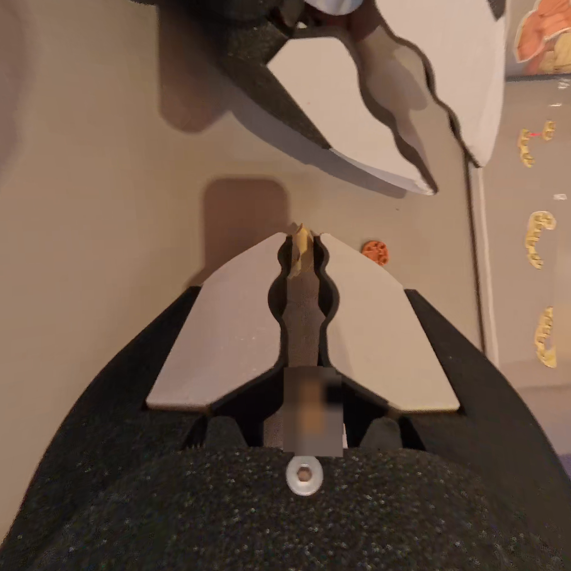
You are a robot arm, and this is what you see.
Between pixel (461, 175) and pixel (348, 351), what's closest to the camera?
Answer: pixel (348, 351)
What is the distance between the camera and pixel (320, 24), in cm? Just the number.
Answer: 12.6
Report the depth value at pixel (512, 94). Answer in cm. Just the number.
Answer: 16.8
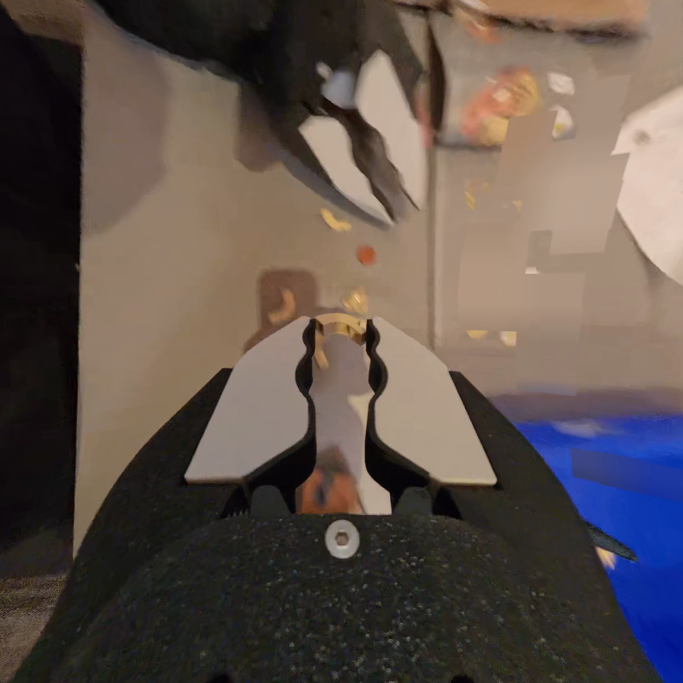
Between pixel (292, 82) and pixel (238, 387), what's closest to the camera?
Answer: pixel (238, 387)
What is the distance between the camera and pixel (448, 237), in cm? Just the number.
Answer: 26.1
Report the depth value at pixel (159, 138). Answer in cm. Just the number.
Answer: 24.7
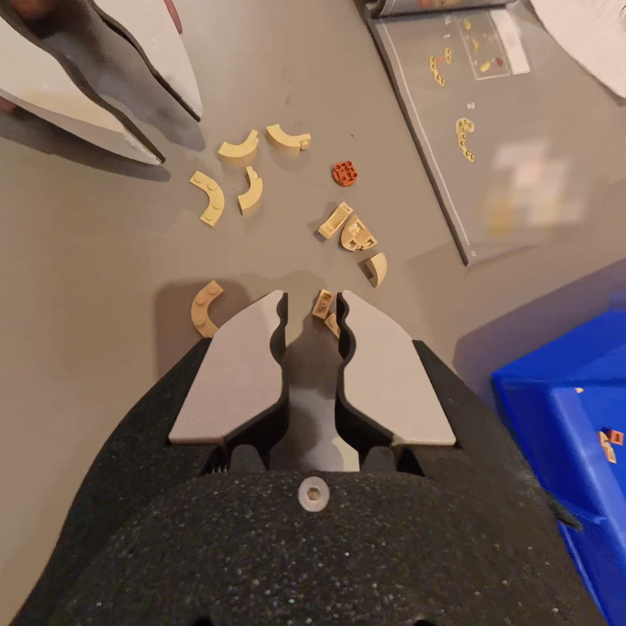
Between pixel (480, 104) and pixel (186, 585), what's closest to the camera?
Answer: pixel (186, 585)
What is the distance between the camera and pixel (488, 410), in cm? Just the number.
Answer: 7.0
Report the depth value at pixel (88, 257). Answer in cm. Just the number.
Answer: 13.5
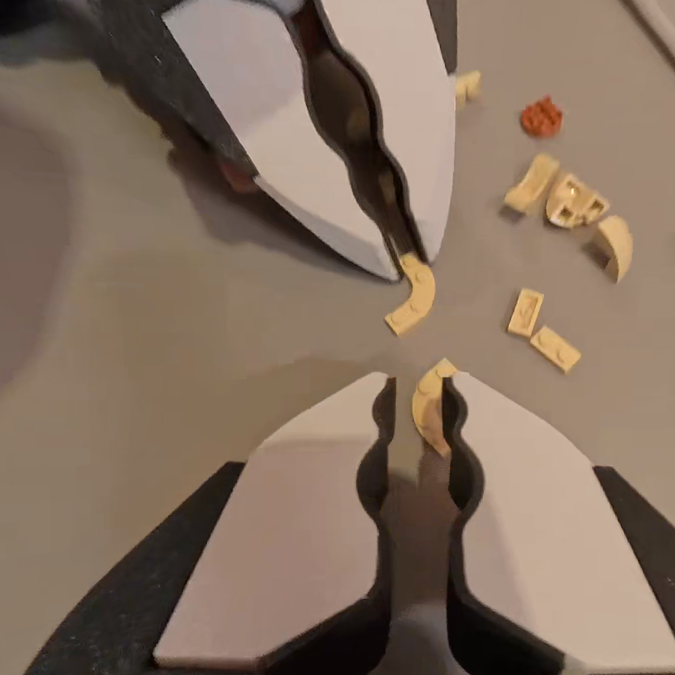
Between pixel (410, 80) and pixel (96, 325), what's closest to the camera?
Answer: pixel (410, 80)
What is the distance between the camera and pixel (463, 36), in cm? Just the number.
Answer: 23.6
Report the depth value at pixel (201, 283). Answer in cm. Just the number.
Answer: 20.9
